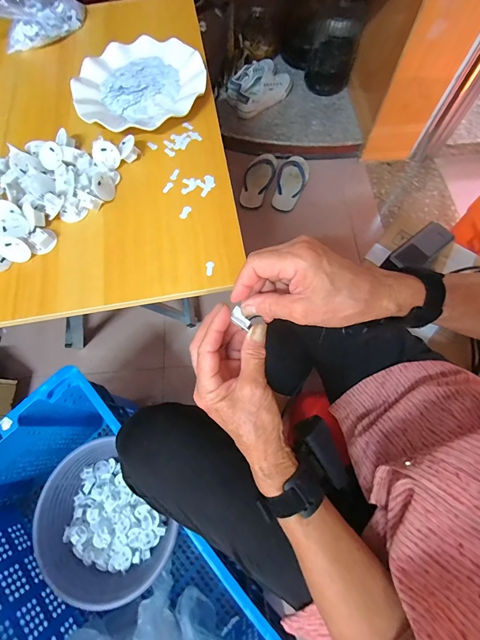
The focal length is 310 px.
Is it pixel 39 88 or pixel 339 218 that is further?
pixel 339 218

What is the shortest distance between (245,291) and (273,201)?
0.845 meters

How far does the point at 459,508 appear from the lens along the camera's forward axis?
0.281 metres

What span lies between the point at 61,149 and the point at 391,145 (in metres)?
1.068

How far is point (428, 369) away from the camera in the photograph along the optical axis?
44.4 centimetres

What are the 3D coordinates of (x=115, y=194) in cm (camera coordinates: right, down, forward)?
(-15.6, -15.8, 37.2)

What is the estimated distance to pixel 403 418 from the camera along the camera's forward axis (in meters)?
0.395

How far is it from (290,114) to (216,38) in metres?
0.361

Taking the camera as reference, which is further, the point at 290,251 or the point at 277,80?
the point at 277,80

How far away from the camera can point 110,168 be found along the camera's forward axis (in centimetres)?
37.6

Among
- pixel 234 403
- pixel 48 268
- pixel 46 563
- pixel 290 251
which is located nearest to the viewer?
pixel 290 251

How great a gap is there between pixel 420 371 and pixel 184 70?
0.550 meters

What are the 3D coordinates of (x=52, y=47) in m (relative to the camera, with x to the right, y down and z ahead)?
(-0.318, -0.464, 0.491)

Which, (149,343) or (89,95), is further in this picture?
(149,343)

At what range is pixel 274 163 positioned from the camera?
1.068 m

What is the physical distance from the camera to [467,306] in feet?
0.932

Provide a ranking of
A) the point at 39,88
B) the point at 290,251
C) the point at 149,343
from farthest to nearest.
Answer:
the point at 149,343 > the point at 39,88 > the point at 290,251

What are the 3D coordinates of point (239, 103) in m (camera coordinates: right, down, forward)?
(-0.005, -0.807, 1.106)

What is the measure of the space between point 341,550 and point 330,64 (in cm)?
135.2

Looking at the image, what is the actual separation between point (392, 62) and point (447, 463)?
3.767ft

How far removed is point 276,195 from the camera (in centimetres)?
103.5

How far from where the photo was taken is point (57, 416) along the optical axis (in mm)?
588

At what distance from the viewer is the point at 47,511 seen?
66.8 centimetres
